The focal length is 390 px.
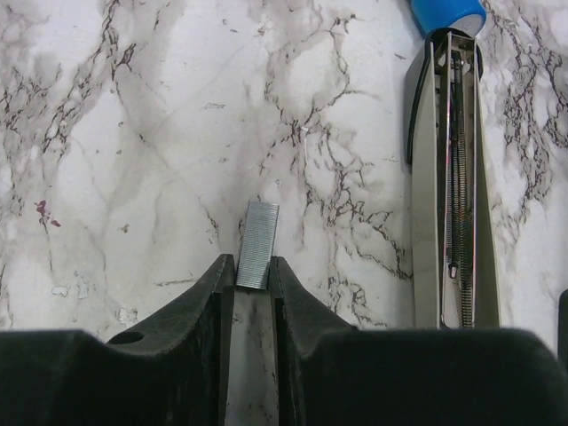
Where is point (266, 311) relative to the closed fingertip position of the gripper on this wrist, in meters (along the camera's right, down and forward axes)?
(0.005, 0.018, 0.000)

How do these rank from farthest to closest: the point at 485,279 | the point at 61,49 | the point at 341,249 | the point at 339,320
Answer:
the point at 61,49 → the point at 341,249 → the point at 485,279 → the point at 339,320

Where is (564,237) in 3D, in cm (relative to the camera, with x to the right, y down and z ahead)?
(12.7, 1.1, 17.8)

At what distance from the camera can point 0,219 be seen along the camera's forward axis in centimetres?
14.9

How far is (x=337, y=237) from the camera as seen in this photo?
164 millimetres

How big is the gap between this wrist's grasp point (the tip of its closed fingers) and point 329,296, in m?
0.033

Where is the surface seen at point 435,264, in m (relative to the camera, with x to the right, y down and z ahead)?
(0.054, 0.018, 0.139)

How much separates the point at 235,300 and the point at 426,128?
0.108m

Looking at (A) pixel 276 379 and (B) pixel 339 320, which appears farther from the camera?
(A) pixel 276 379

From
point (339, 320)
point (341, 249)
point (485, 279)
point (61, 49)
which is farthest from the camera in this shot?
point (61, 49)

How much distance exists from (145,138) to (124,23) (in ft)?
0.234

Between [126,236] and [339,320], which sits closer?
[339,320]

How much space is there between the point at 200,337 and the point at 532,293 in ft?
0.499

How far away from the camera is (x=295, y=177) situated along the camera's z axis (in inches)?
6.80

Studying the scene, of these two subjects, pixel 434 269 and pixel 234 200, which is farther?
pixel 234 200

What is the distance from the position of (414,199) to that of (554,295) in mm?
72

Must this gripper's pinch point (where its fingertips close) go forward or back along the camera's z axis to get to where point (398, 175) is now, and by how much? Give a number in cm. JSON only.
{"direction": "forward", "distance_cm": 3.1}

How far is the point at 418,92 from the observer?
7.01 inches

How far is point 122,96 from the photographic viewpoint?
17.8cm

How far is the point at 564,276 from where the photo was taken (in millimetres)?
171

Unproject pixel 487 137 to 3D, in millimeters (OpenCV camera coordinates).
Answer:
(101, -38, 195)

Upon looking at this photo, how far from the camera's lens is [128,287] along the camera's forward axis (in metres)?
0.146

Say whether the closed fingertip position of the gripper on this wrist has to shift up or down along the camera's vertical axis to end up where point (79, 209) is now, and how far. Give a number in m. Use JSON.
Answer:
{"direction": "up", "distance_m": 0.021}

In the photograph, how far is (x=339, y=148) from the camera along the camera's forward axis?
0.181 m

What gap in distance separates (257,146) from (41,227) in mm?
97

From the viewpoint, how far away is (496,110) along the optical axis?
0.202 m

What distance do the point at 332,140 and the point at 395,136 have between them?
0.103 feet
